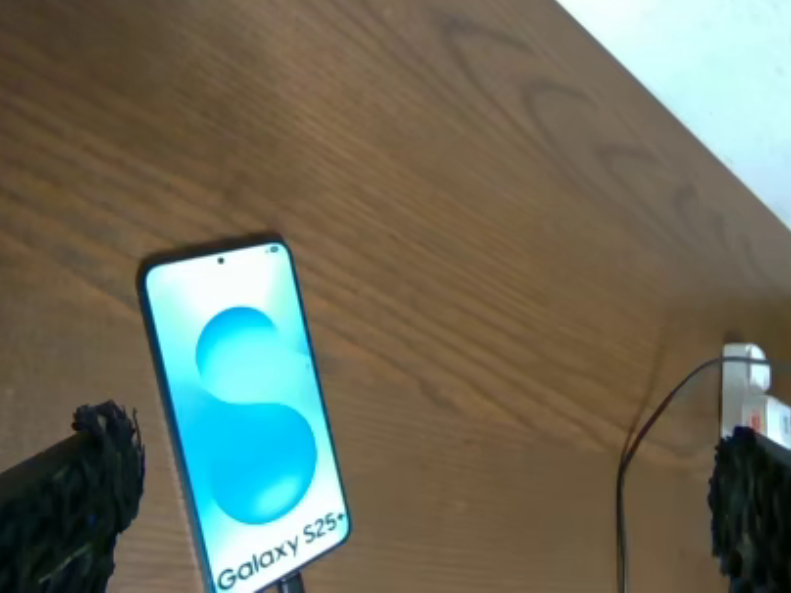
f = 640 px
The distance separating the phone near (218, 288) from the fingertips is 9 inches.
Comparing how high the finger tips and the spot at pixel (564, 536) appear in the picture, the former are higher.
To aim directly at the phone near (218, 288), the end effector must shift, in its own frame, down.
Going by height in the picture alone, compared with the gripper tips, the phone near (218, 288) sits higher.
